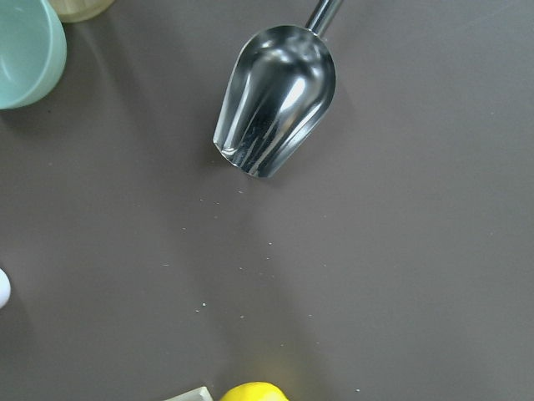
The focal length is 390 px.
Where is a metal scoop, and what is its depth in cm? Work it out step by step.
Position in the image: (279, 95)
Opposite edges: (253, 175), (300, 27)
Span in the image = √((300 - 253)² + (175 - 27)²) = 155 px
Actual span ≈ 14.5 cm
Depth = focal length × actual span / span in the image = 390 × 14.5 / 155 = 36.5 cm
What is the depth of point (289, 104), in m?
0.37
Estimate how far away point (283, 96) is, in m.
0.37
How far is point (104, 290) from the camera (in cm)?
44.5
